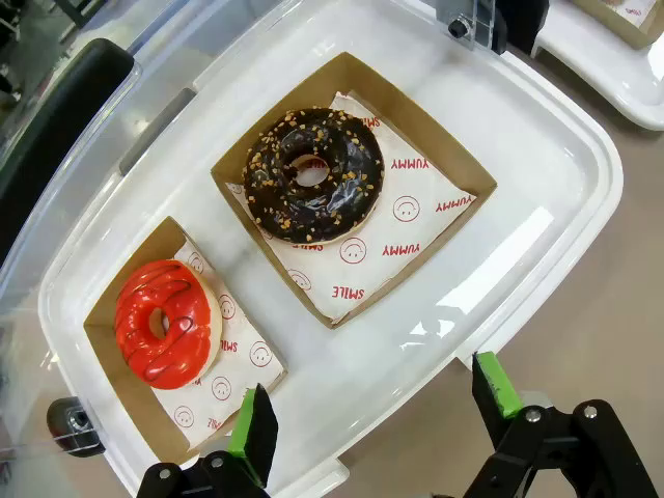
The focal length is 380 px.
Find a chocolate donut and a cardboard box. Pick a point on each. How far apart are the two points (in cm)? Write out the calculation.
Chocolate donut: at (301, 215), depth ≈ 23.0 cm
Cardboard box: at (347, 75), depth ≈ 25.2 cm
Offset in the image plane ≈ 11.0 cm
Depth offset = 25.2 - 23.0 = 2.2 cm
Total distance = sqrt(offset in the image plane^2 + depth offset^2) = sqrt(11.0^2 + 2.2^2) = 11.2 cm
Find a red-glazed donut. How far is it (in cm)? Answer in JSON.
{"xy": [169, 362], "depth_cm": 23.6}
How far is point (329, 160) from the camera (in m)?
0.237
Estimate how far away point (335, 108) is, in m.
0.263
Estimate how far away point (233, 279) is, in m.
0.261
